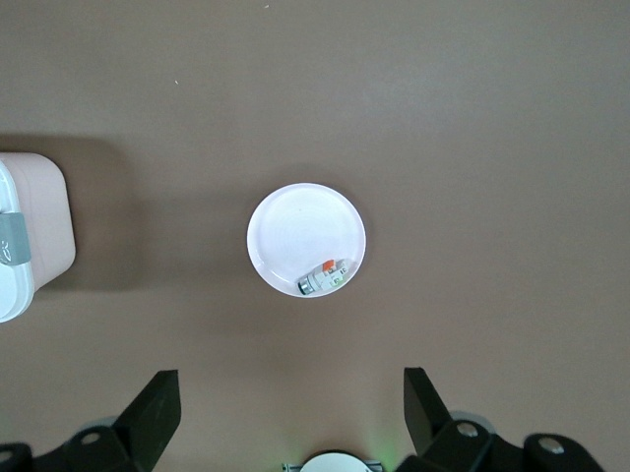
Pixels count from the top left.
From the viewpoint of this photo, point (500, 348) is 64 cm away.
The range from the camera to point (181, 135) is 57 cm.
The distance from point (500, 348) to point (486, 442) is 62 cm.
